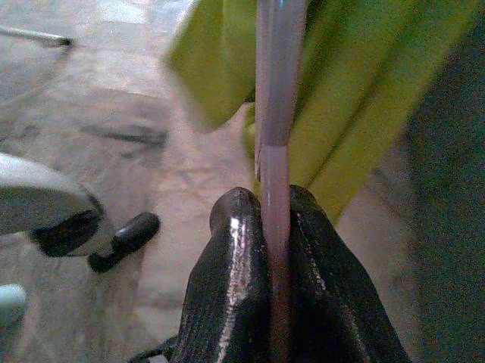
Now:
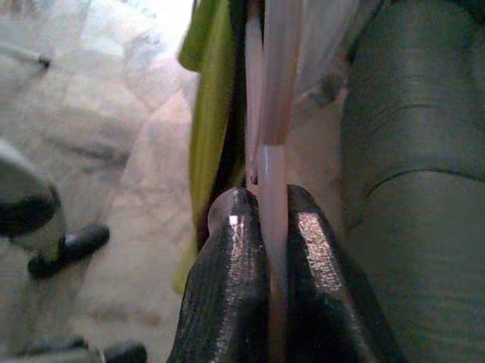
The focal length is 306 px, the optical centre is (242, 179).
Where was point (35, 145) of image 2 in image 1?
[73, 136]
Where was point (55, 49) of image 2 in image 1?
[74, 24]
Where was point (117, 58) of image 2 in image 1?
[139, 25]
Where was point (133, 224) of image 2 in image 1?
[182, 210]
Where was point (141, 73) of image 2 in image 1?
[166, 38]
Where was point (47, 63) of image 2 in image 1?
[69, 42]
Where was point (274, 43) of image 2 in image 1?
moved
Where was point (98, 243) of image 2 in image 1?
[149, 233]
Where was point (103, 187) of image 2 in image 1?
[146, 172]
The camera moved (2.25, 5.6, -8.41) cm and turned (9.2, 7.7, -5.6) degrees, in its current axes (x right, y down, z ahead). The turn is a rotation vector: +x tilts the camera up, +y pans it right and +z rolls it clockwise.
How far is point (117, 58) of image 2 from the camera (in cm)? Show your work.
Match in image 1: (139, 25)
Lens distortion: small
Corrected for the turn = (139, 25) rotated by (-9.2, -7.7, 5.6) degrees = (113, 66)
Shift in y = 66 - 58 = 8 px, too small to triangulate
Depth: about 108.4 cm
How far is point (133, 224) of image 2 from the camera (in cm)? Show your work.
Match in image 1: (182, 210)
Lens distortion: small
Corrected for the turn = (182, 210) rotated by (-9.2, -7.7, 5.6) degrees = (130, 254)
Shift in y = 254 - 224 = 30 px
Pixels from centre = 254 - 179 = 75 px
Depth = (focal length * move down - pixels from centre * move ahead) / shift = (306 * 5.6 - 75 * (-8.41)) / 30 = (1713.6 - (-630.75)) / 30 = 2344.35 / 30 = 78.1 cm
